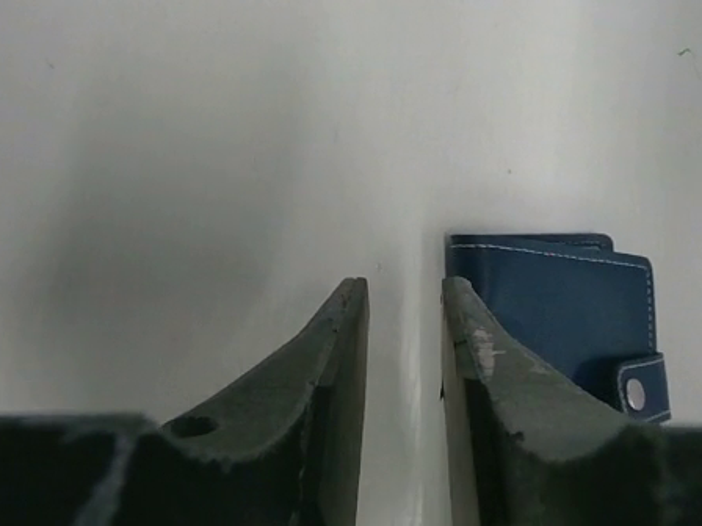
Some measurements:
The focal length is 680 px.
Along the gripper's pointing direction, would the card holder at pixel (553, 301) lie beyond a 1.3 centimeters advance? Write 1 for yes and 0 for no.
1

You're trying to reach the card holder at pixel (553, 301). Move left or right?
right

